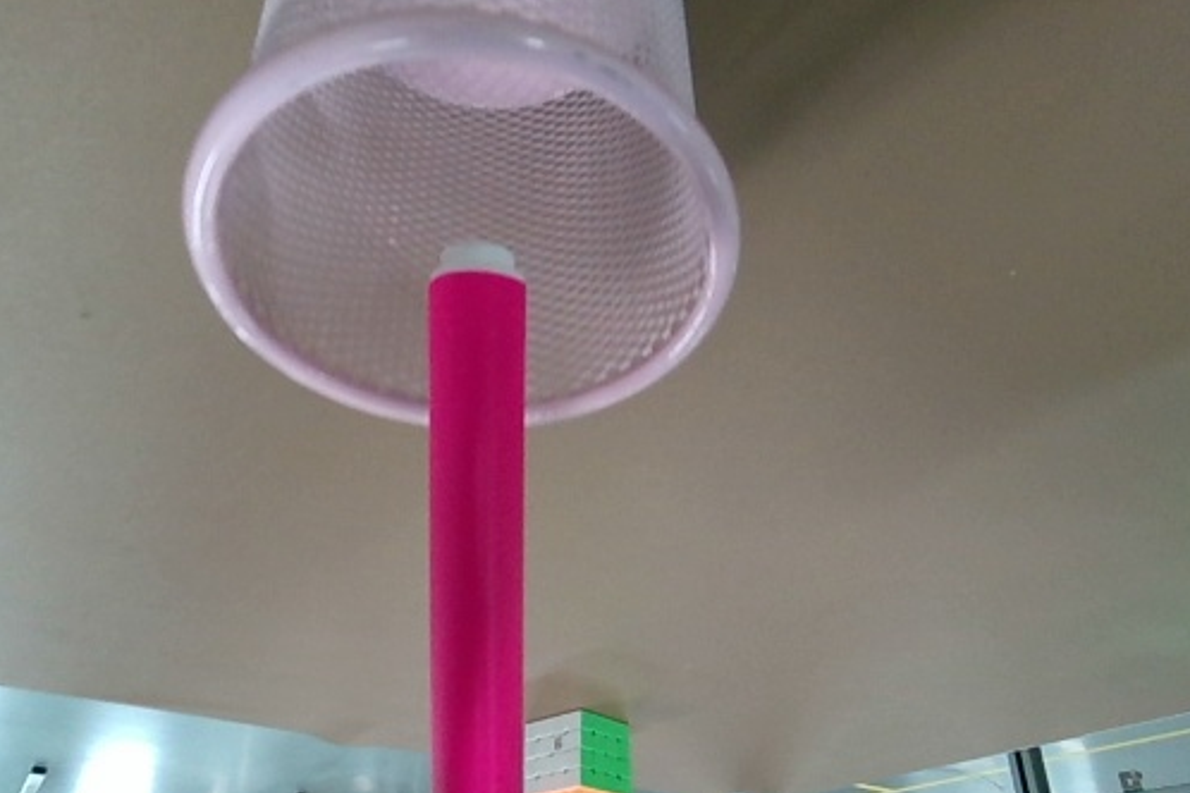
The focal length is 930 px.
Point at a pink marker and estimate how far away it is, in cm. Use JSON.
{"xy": [476, 572], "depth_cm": 13.8}
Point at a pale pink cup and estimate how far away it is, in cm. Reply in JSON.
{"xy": [476, 10], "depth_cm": 12.0}
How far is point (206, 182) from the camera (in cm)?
13.9
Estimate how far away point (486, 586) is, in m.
0.139
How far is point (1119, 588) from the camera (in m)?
0.499
